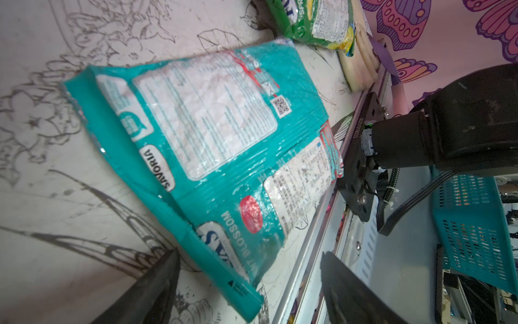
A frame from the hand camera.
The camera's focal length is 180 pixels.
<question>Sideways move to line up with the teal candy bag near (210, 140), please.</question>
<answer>left by 0.020 m</answer>
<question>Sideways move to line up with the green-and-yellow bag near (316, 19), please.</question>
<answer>right by 0.061 m</answer>
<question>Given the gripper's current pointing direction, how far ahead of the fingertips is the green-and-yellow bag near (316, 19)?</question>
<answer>0.138 m</answer>
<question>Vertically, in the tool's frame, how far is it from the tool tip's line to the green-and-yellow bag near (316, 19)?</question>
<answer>up by 0.120 m</answer>
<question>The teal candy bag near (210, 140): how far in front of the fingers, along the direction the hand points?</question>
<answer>0.020 m</answer>
